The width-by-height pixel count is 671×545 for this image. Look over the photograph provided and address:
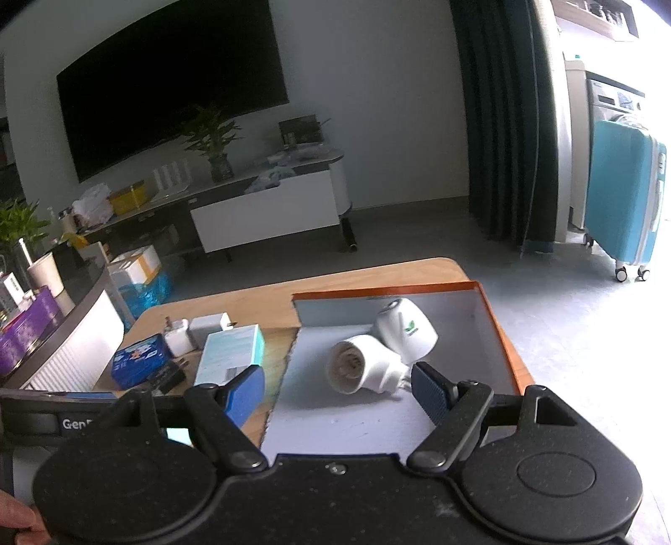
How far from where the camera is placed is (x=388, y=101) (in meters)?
1.277

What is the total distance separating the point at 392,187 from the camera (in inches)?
60.82

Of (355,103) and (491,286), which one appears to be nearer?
(491,286)

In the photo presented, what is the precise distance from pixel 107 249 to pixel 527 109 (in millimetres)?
1917

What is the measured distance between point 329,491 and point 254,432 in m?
0.252

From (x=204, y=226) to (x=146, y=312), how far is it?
742mm

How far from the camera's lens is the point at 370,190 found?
1.555m

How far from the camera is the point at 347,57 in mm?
1151

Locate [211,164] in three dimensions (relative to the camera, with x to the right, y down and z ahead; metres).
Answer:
(-0.572, -0.591, 1.248)

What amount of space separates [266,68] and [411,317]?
1418 millimetres

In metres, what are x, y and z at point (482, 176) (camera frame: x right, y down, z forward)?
(0.676, -0.558, 1.283)

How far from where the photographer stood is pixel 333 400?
11.29 inches

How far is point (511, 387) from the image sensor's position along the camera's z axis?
217 mm

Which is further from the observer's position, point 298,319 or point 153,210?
point 153,210

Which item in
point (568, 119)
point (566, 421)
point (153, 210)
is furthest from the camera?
point (153, 210)

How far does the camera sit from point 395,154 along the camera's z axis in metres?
1.439

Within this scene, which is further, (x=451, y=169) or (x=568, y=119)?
(x=451, y=169)

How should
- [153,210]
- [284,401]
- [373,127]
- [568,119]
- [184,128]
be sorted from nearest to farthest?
[284,401], [568,119], [184,128], [153,210], [373,127]

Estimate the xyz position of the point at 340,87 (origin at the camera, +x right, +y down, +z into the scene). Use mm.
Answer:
(14, -976, 1239)

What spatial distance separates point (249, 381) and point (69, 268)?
0.867m

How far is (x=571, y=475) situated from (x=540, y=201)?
4.006 ft

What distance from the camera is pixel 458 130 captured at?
1330mm

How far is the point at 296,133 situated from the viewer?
1.317m
